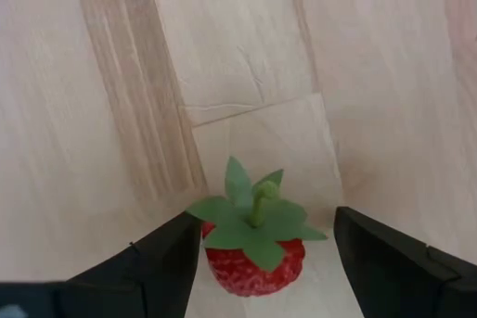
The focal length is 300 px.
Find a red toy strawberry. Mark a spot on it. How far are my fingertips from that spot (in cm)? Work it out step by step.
Where the fingertips would meet: pixel (267, 219), depth ≈ 10.9 cm
Red toy strawberry: pixel (256, 231), depth ≈ 9.0 cm
Ahead = object depth - fingertip depth = 9.0 - 10.9 = -1.9 cm
Right of the fingertips ≈ -0.5 cm
Down from the fingertips ≈ 0.0 cm
Total distance = sqrt(ahead^2 + right^2 + down^2) = sqrt((-1.9)^2 + (-0.5)^2 + 0.0^2) = 2.0 cm
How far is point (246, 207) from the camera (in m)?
0.095
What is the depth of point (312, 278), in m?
0.114
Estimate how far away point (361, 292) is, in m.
0.086
